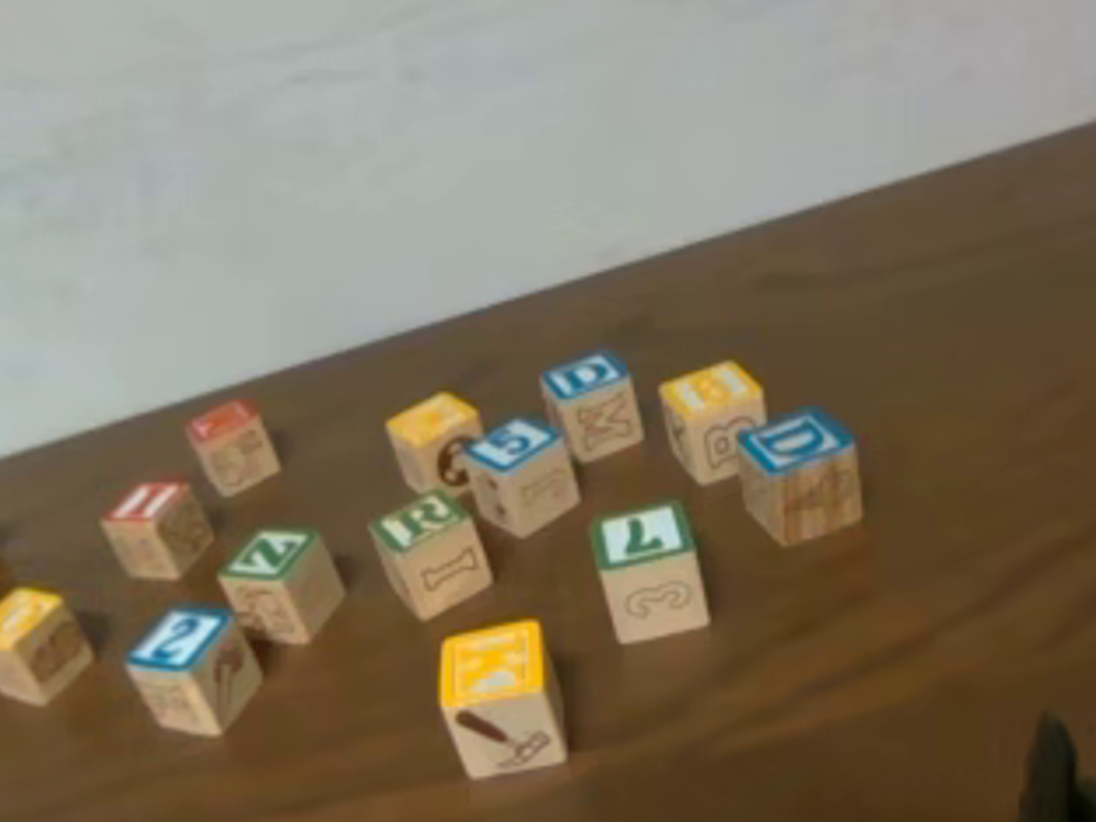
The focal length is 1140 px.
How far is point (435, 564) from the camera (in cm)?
40.0
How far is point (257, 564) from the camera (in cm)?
41.1
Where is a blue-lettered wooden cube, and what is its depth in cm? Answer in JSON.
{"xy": [800, 449], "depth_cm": 37.1}
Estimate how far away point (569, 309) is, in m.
0.590
